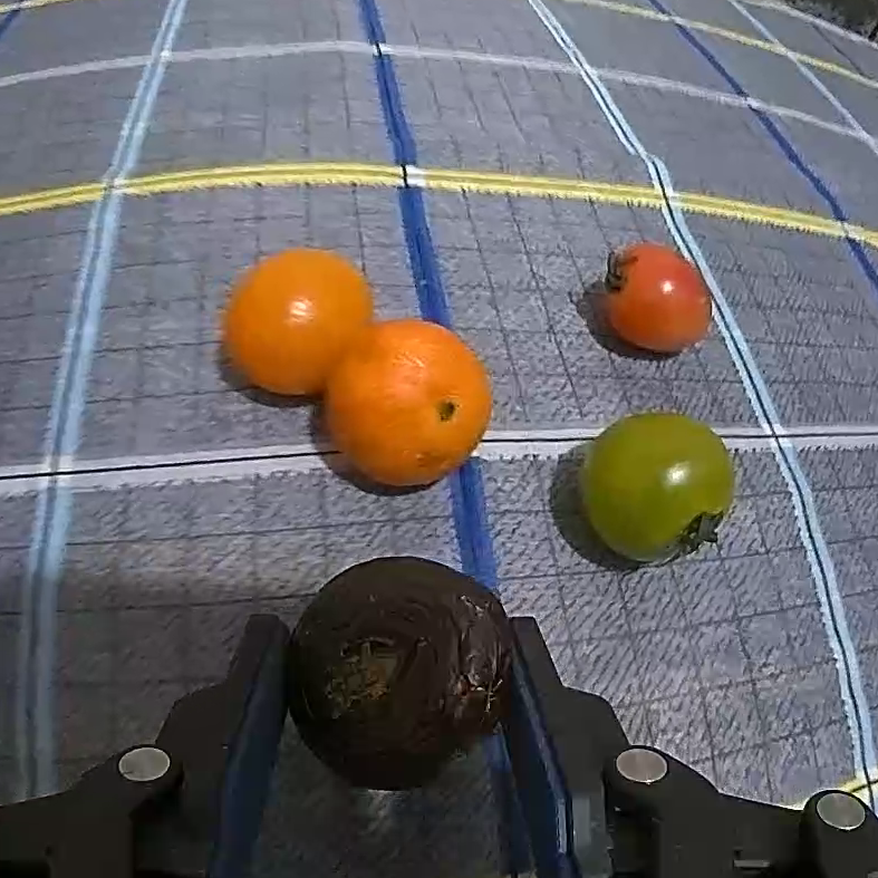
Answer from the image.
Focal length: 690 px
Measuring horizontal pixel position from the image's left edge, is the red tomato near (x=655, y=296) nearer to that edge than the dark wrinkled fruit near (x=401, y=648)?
no
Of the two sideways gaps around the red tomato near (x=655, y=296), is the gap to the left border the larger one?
yes
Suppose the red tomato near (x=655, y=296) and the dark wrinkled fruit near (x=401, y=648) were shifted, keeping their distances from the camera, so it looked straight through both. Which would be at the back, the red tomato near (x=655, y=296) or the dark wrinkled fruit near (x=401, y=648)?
the red tomato
